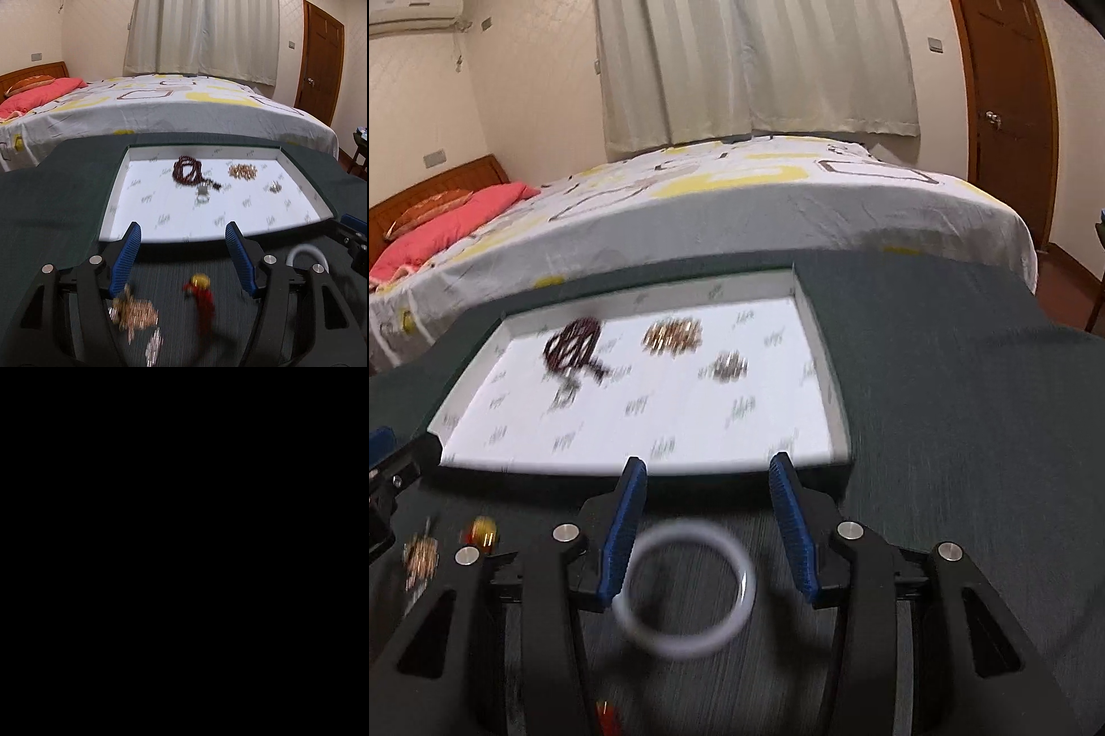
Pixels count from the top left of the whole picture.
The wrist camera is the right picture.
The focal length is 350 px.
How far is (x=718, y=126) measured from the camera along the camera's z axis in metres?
1.42

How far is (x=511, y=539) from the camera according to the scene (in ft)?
0.52

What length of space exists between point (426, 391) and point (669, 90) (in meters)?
1.72

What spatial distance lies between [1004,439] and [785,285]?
22.5cm

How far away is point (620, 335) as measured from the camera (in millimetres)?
307

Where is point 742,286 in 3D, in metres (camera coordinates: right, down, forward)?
(0.006, -0.074, 0.314)

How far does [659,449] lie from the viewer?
0.671 feet

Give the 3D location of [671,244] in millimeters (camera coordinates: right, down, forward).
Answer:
(-92, -181, 478)

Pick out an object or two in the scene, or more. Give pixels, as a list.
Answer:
- white bangle (684, 590)

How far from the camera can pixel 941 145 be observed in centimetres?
138.0

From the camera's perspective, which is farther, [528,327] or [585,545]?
[528,327]

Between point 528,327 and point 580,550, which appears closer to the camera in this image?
point 580,550

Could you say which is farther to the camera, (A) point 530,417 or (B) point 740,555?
(A) point 530,417

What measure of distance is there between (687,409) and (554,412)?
10.9 centimetres

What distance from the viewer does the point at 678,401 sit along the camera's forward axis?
235 millimetres

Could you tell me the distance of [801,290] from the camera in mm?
281

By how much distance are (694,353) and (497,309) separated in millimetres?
419

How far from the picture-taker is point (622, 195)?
59.2cm
